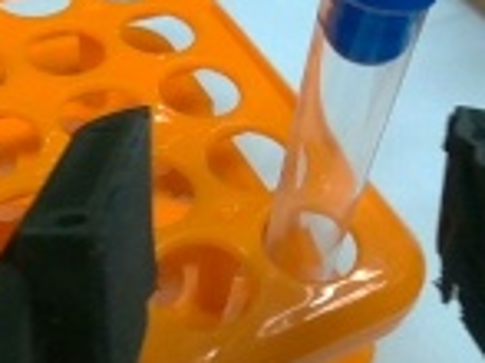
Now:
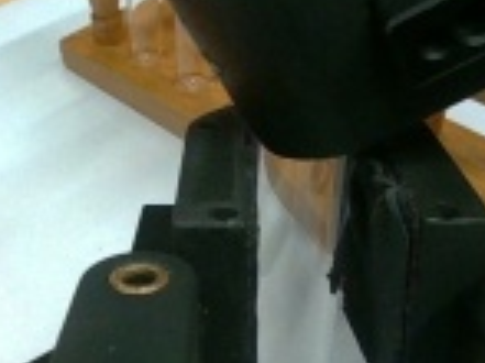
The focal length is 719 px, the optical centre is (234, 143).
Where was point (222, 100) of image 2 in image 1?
out of view
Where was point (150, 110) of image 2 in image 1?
out of view
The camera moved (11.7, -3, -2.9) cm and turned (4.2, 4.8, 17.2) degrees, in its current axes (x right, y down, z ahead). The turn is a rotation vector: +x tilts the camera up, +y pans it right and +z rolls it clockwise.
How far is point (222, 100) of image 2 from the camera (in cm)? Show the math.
Same point in image 1: out of view, so can't triangulate
Depth: about 29.5 cm
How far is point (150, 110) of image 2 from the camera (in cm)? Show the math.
Same point in image 1: out of view, so can't triangulate
Depth: about 30.7 cm
